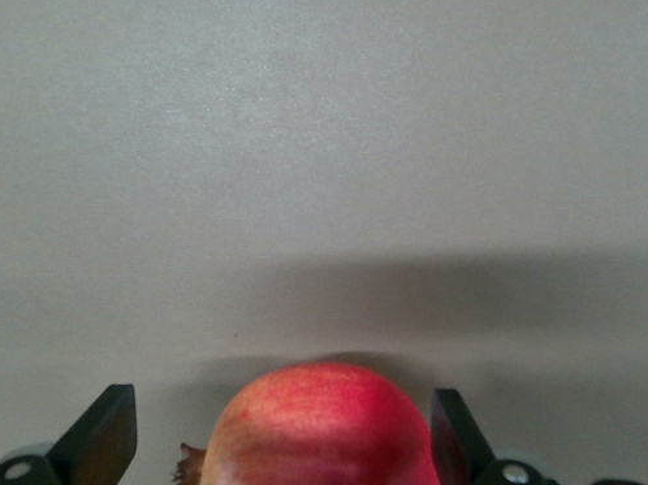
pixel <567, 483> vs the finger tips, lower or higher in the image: Lower.
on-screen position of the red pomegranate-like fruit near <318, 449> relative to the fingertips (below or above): Below.
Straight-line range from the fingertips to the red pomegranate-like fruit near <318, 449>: 1.8 cm.
